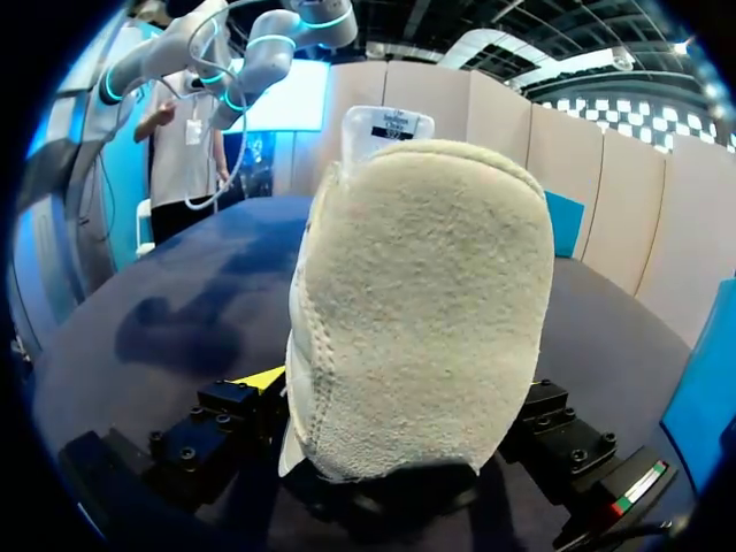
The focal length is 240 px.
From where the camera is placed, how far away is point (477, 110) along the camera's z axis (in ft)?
4.770

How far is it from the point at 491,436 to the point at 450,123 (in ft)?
6.628

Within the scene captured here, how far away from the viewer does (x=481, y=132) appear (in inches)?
61.20

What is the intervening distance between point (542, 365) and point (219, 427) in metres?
0.209

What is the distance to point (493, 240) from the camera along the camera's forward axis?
0.157ft

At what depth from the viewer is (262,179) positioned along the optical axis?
1859 millimetres

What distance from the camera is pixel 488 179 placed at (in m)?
0.047

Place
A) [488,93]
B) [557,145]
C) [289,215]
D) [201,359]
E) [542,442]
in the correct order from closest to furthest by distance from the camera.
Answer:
[542,442] < [201,359] < [289,215] < [488,93] < [557,145]

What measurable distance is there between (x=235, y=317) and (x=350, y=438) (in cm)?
17.8

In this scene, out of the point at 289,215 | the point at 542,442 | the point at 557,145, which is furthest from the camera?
the point at 557,145

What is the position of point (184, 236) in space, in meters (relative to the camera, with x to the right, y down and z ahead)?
(-0.416, -0.098, 0.373)

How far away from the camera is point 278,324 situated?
0.181 meters

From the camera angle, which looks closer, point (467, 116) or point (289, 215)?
point (289, 215)

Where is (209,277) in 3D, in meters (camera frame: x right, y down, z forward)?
(-0.208, -0.006, 0.236)

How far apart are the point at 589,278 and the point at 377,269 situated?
0.522 meters

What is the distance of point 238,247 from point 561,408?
40.8 cm

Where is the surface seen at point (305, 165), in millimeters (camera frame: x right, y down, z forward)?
(-660, -990, 1788)

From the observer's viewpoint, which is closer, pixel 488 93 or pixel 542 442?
pixel 542 442

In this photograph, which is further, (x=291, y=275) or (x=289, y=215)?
(x=289, y=215)

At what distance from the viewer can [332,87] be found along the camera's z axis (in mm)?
1499

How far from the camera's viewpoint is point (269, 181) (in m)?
1.889

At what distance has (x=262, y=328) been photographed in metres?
0.174

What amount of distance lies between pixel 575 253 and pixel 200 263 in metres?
2.730
